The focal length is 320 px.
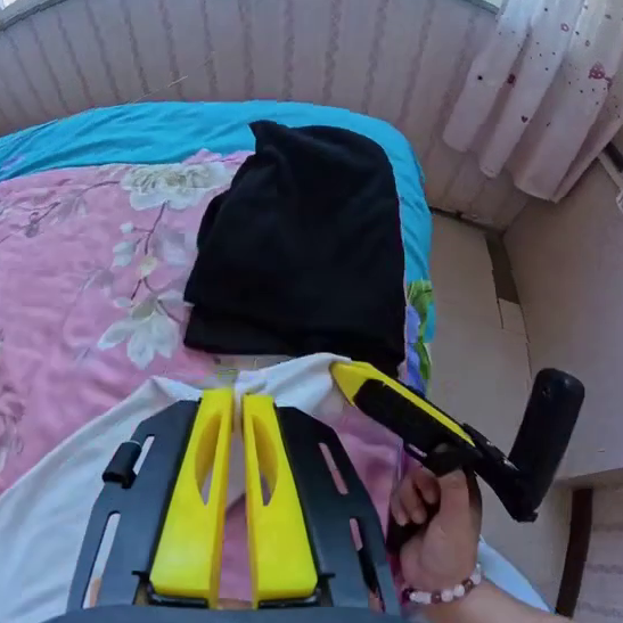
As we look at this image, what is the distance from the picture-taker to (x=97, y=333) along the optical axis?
325 millimetres

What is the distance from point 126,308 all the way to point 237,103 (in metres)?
0.54

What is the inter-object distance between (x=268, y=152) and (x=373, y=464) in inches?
16.03

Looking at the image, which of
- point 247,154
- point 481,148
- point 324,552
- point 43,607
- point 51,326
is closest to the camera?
point 324,552

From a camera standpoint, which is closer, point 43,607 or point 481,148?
point 43,607

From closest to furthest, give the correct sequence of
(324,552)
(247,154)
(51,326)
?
1. (324,552)
2. (51,326)
3. (247,154)

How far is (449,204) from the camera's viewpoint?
1542 millimetres

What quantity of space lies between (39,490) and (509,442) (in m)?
1.39

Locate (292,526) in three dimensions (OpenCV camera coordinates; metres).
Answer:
(-0.003, 0.050, 0.063)

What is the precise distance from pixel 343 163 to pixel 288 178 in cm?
7.6

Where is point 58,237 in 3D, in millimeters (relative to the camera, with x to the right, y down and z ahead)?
(-389, -143, 406)

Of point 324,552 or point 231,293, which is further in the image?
point 231,293

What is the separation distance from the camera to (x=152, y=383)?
29.8 centimetres

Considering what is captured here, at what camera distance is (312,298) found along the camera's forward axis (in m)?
0.34

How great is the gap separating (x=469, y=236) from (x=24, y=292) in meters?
1.75

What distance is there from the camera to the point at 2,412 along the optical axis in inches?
9.71

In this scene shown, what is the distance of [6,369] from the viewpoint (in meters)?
0.28

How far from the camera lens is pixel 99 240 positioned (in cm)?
40.6

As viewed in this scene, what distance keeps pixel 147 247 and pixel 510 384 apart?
1.35 m

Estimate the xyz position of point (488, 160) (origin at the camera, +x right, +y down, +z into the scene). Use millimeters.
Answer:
(714, -628, 1152)

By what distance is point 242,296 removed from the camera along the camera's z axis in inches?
13.47

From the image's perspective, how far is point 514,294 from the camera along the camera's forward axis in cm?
141.6

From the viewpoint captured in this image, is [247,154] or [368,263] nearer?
[368,263]
